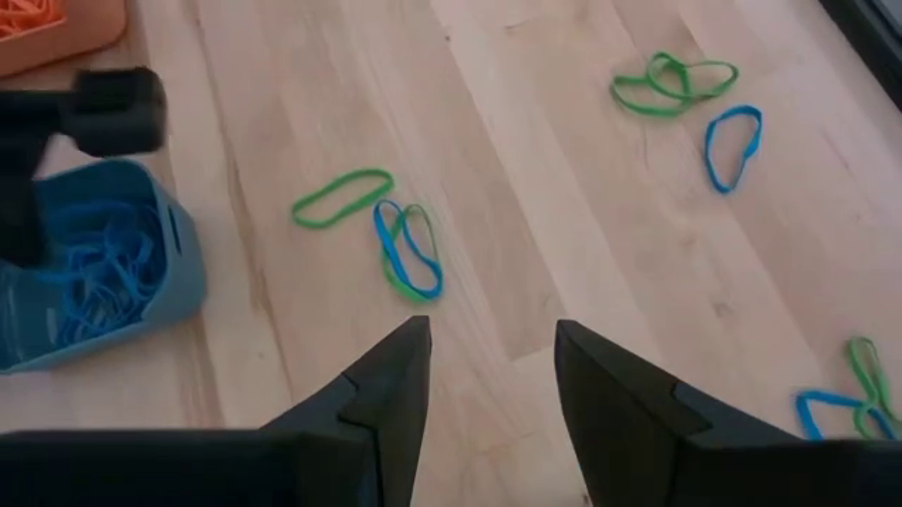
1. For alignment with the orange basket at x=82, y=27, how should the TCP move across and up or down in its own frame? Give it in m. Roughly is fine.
0.29 left, then 0.10 up
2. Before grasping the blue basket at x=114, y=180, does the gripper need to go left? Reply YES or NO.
YES
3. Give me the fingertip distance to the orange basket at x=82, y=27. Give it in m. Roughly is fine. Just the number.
0.42
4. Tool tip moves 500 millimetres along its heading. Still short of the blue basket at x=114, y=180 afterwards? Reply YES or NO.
NO
